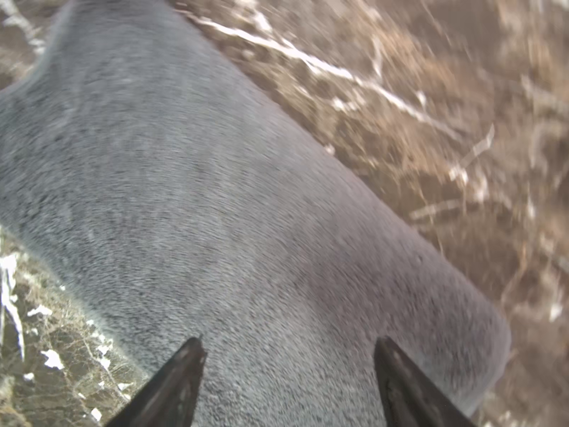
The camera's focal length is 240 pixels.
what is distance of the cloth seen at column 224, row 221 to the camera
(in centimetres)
Close to 18.2 cm.
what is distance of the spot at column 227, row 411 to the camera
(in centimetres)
Close to 17.4 cm.
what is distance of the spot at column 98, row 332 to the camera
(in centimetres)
Close to 19.7 cm.
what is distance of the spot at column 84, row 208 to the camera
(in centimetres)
Close to 17.8 cm.
